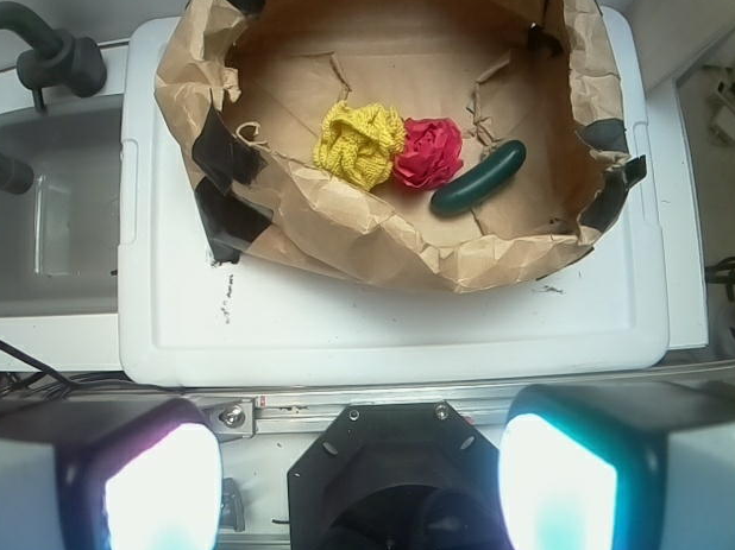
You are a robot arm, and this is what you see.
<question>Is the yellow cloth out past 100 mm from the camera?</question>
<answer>yes</answer>
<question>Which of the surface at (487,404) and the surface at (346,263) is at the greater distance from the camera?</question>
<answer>the surface at (487,404)</answer>
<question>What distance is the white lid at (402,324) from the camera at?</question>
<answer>286 mm</answer>
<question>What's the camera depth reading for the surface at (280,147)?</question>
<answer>292 mm</answer>
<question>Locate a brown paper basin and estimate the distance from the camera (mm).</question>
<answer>(343,235), 186 mm</answer>
